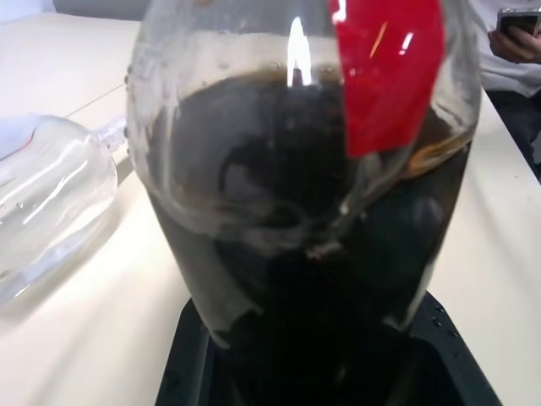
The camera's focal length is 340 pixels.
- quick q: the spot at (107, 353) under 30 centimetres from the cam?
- Yep
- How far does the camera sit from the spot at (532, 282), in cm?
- Approx. 15.7 centimetres
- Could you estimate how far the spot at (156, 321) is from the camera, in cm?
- Approx. 14.4 centimetres
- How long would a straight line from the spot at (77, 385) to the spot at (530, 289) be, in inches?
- Approx. 7.8 inches
